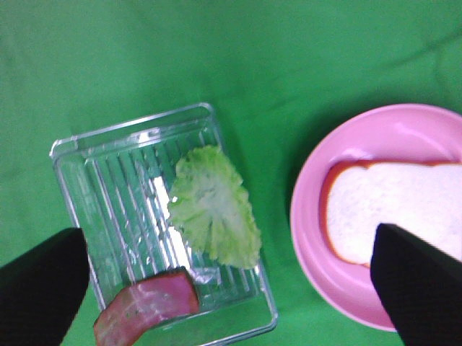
(1) What lateral offset do the fingertips have to make up to be aligned with the lettuce, in meters?
Solution: left by 0.016 m
(2) Where's the plate at (413, 132) relative to the claw, left or right?
Solution: right
(3) Distance of the white bread slice from the gripper fingertips, in meters?
Solution: approx. 0.260 m
